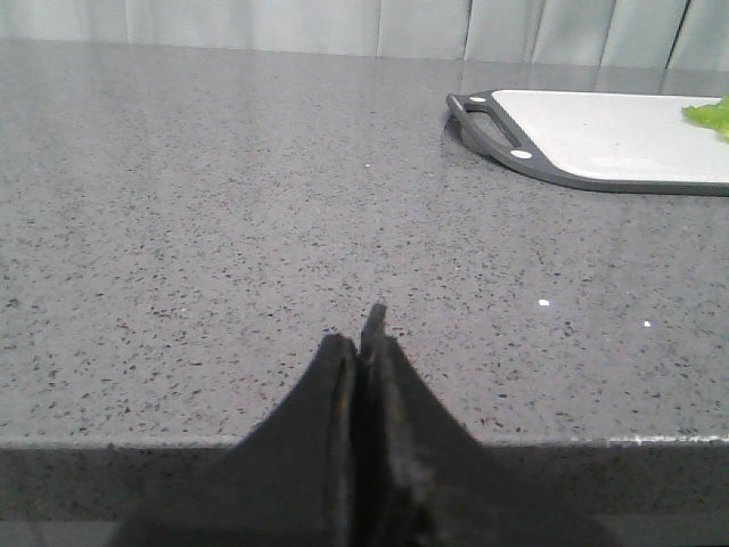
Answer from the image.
The camera sees the spot at column 369, row 24 at a depth of 71.6 cm.
The picture puts the spot at column 185, row 266 at a depth of 26.6 cm.
The spot at column 185, row 326 sits 22.7 cm from the camera.
In this image, the spot at column 180, row 205 is behind the spot at column 633, row 329 by roughly 7.9 cm.
The camera is separated from the spot at column 635, row 319 by 24.8 cm.
